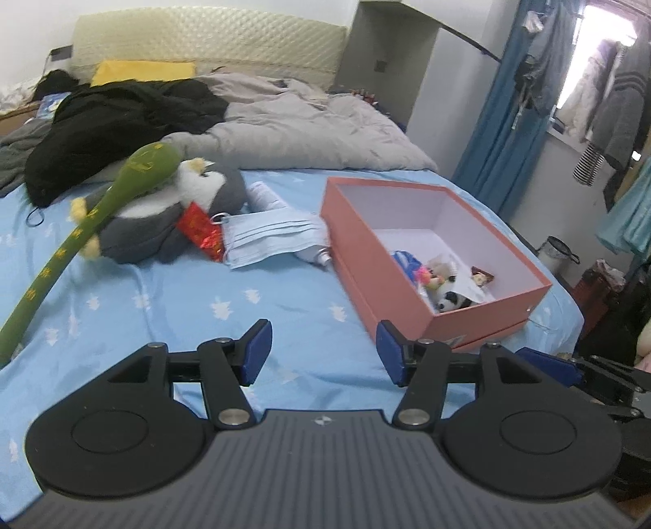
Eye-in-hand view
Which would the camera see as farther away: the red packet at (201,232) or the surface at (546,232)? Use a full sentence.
Between the surface at (546,232) and the red packet at (201,232), the one that lies farther from the camera is the surface at (546,232).
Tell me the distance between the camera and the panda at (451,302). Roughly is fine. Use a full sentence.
The camera is separated from the panda at (451,302) by 44 centimeters.
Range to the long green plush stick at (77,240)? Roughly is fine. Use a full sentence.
The z-distance from the camera to the long green plush stick at (77,240) is 31 centimeters.
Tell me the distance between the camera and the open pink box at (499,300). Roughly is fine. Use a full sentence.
The camera sees the open pink box at (499,300) at a depth of 34 centimeters.
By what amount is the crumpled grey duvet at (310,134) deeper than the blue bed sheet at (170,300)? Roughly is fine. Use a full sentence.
The extra depth of the crumpled grey duvet at (310,134) over the blue bed sheet at (170,300) is 39 centimeters.
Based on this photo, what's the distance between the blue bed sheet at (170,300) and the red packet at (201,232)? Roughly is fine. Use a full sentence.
As the crow flies, the blue bed sheet at (170,300) to the red packet at (201,232) is 12 centimeters.
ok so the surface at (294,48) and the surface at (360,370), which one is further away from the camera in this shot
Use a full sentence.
Of the surface at (294,48) and the surface at (360,370), the one with the larger depth is the surface at (294,48).
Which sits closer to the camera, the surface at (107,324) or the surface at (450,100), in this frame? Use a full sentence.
Out of the surface at (107,324) and the surface at (450,100), closest to the camera is the surface at (107,324).
